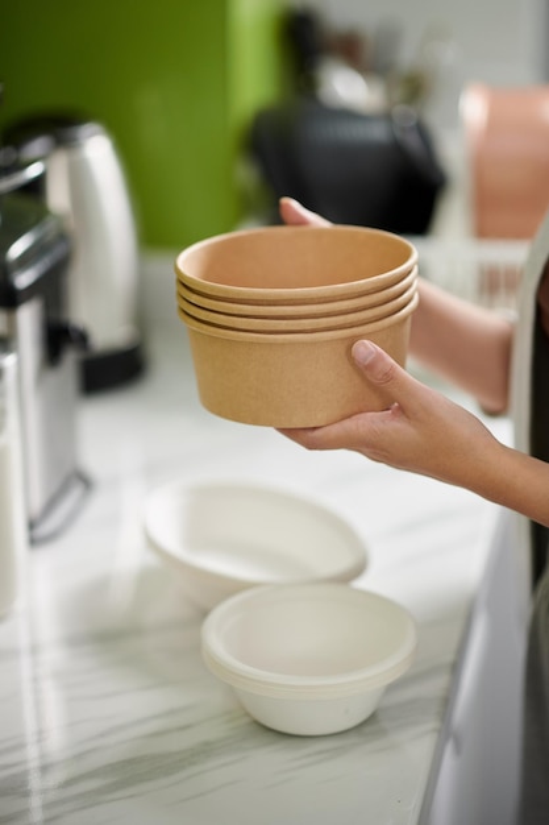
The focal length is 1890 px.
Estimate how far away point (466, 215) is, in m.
1.862
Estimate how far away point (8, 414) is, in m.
1.362
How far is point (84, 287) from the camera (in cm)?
180.7
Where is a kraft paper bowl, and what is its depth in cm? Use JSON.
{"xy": [296, 265], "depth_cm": 127.4}
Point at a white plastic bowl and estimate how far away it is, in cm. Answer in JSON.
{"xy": [248, 539], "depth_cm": 146.9}
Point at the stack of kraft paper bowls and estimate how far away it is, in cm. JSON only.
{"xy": [294, 320], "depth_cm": 113.1}
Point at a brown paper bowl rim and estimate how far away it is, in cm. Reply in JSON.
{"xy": [296, 290], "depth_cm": 112.4}
